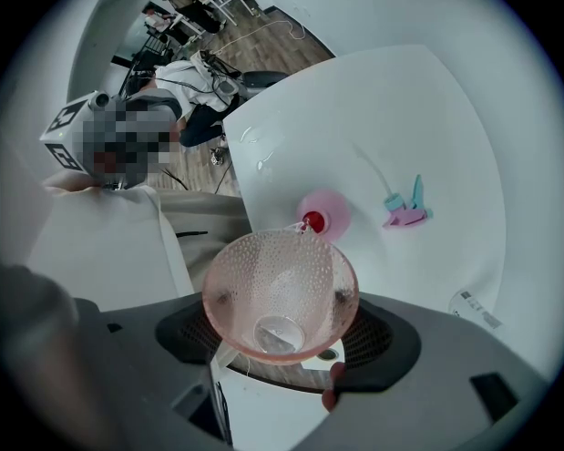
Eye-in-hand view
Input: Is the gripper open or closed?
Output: The gripper is partly open, with its jaws around an object.
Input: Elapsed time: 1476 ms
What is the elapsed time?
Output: 1476 ms
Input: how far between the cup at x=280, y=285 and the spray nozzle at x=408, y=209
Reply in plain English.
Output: distance from the cup at x=280, y=285 to the spray nozzle at x=408, y=209 is roughly 24.4 centimetres
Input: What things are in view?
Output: cup, gripper, white tables, pink round object, teal and pink item, person
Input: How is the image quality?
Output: The scene is brightly lit but somewhat soft, with fisheye distortion and dark corners.
